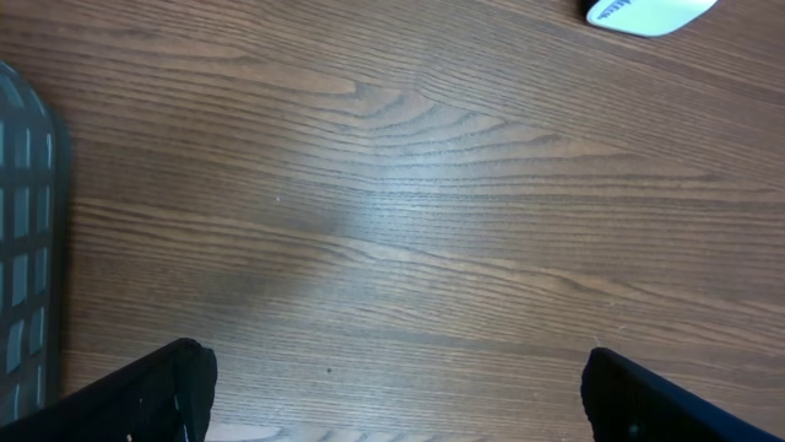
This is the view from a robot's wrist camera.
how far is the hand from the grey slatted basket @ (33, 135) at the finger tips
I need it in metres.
0.251 metres
